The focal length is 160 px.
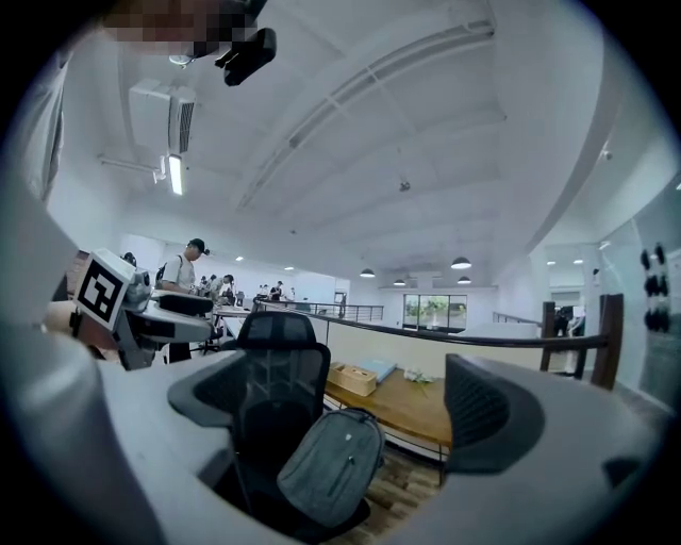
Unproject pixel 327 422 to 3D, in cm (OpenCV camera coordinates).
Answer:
(-6.0, 61.8, 53.5)

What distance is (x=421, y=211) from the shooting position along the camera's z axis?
381.5cm

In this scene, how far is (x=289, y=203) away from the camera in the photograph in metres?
4.016

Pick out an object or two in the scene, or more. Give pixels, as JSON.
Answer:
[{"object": "backpack", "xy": [332, 464]}]

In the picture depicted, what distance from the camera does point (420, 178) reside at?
272.1 cm

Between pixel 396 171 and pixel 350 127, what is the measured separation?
1.246 metres

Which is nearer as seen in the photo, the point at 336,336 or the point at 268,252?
the point at 336,336

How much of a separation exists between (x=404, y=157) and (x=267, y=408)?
345.3 cm

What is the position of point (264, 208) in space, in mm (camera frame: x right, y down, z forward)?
(-2218, -1922, 4182)

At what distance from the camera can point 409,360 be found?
108.1 cm

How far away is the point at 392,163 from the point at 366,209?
1.656 metres

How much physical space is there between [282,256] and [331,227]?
187.2cm

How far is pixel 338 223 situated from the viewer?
501.1cm

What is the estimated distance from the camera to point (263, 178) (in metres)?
2.685

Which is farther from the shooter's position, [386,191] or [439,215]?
[439,215]

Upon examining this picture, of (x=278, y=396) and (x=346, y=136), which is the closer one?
(x=278, y=396)

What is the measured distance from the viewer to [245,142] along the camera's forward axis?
1.915 m

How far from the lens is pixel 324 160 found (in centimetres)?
255.3
